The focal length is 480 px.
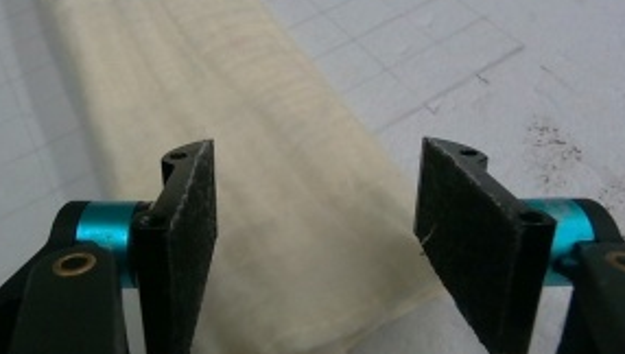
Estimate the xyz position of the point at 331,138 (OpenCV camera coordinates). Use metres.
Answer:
(0.005, -0.012, 0.151)

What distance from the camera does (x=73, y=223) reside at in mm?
75

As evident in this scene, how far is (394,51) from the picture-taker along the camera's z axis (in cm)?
17.7

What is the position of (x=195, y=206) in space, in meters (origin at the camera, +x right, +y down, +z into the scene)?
(-0.021, 0.005, 0.082)

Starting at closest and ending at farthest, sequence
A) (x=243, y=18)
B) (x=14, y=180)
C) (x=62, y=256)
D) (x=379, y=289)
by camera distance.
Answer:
(x=62, y=256) → (x=379, y=289) → (x=14, y=180) → (x=243, y=18)

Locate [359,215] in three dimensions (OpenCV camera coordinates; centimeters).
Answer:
(1.2, 1.0, 12.3)

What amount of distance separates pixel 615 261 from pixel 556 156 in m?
0.092

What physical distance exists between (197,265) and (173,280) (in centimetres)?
1.3

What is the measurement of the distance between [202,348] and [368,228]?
0.051m

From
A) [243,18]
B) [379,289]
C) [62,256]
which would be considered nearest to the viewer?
[62,256]

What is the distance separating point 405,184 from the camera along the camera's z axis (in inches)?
5.29

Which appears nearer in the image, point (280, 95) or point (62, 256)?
point (62, 256)

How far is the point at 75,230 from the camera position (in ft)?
0.243

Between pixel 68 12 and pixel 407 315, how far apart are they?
0.168 metres

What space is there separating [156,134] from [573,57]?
0.148 meters

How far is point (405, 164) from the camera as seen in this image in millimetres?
149

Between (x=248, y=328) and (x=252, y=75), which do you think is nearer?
(x=248, y=328)

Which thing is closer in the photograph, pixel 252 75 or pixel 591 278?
pixel 591 278

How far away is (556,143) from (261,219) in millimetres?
97

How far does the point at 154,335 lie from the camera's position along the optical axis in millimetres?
69

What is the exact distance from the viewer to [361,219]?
12.2 centimetres

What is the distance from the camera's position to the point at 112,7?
18.3 cm

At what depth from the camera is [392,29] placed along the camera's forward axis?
0.603ft
